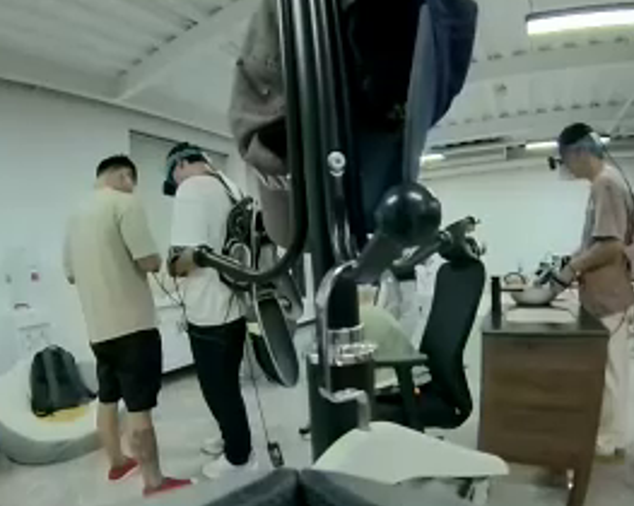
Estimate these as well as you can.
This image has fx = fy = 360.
Could you check which is nearer to the camera, the point at (538, 71) or the wooden cabinet? Return JSON. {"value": "wooden cabinet"}
Checking: how far is the point at (25, 345) from my camera right now, in meters? Return JSON. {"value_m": 2.24}
How far does the point at (56, 66) sit from the point at (20, 15), in meters? Return JSON. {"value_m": 0.68}
